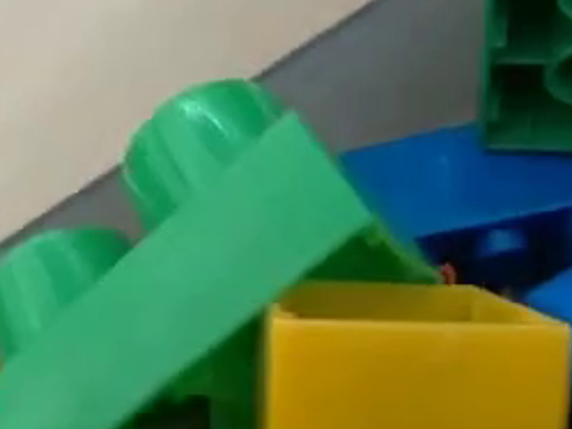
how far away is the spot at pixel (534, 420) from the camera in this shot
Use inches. 2.9 inches
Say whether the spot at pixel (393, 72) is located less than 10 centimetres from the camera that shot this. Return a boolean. false
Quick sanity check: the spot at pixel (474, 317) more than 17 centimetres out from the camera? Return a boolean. false
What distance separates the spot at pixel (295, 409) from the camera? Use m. 0.074 metres
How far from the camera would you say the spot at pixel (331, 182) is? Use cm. 9.5 centimetres
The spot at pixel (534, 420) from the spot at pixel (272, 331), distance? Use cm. 2.8 centimetres
